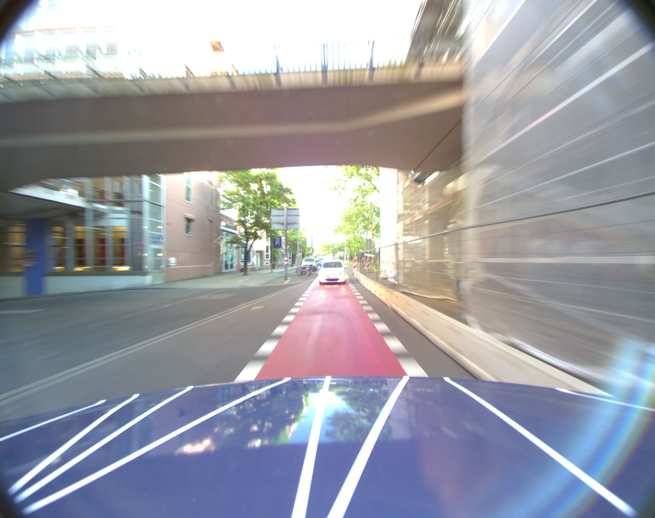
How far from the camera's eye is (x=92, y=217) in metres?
14.7

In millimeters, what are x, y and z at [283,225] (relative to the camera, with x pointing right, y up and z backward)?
(-3492, 2774, -17593)

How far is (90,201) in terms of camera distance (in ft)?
44.9

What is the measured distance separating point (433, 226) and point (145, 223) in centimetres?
1613

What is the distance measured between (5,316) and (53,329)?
417cm

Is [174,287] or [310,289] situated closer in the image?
[310,289]

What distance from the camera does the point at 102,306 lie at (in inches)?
354

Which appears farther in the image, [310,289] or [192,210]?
[192,210]

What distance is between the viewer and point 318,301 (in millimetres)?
9243

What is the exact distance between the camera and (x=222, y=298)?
34.7 feet

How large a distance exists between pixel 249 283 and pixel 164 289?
4.83 metres

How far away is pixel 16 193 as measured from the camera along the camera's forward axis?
9.50 metres

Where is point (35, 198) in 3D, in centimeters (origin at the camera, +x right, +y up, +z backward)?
(-1418, 302, -1112)

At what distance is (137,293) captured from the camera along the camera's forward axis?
40.6ft

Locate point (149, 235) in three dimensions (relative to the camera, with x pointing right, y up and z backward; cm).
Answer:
(-1085, 157, -1390)

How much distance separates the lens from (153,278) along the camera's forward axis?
1415cm

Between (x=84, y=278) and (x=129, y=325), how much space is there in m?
11.7

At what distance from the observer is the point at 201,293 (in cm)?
1207

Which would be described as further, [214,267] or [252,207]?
[214,267]

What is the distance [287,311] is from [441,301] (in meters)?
5.37

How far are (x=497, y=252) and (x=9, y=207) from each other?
19937 millimetres

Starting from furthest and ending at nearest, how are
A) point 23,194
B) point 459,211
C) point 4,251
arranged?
point 4,251 → point 23,194 → point 459,211

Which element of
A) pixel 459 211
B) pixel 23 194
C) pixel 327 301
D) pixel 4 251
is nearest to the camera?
pixel 459 211
